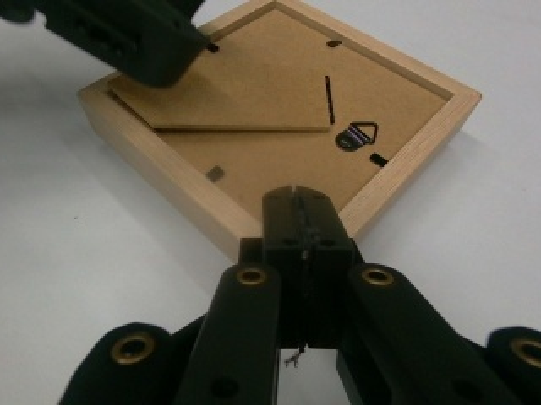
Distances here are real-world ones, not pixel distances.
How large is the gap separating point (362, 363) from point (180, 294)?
8.3 centimetres

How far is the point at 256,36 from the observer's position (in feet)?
0.58

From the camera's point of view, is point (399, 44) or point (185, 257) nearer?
point (185, 257)

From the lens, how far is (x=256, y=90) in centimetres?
15.1

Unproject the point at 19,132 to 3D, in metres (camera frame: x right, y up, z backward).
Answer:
(-0.121, 0.034, -0.172)

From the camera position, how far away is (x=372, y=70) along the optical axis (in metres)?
0.17

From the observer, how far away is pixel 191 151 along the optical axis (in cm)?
13.6

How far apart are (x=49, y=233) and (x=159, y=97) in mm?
71

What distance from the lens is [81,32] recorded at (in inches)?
3.89

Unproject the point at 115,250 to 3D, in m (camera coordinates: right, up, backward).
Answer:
(-0.061, -0.019, -0.142)

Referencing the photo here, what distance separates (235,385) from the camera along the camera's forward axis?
4.8 centimetres

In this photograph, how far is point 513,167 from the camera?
0.576ft

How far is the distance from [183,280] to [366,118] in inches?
3.79

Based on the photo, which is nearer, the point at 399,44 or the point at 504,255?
the point at 504,255

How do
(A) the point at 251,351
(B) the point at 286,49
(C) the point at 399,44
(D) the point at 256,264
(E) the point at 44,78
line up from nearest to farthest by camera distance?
(A) the point at 251,351 < (D) the point at 256,264 < (B) the point at 286,49 < (E) the point at 44,78 < (C) the point at 399,44

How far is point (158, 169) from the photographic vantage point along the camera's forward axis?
0.13 metres

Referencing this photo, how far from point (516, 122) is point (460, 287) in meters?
0.11

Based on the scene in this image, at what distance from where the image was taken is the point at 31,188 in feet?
0.51

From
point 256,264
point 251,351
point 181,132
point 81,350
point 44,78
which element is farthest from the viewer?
point 44,78

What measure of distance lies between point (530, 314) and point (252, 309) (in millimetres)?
125

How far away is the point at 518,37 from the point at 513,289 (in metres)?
0.18

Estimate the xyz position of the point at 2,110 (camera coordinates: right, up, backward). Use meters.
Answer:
(-0.135, 0.047, -0.179)

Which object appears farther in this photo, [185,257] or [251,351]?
[185,257]
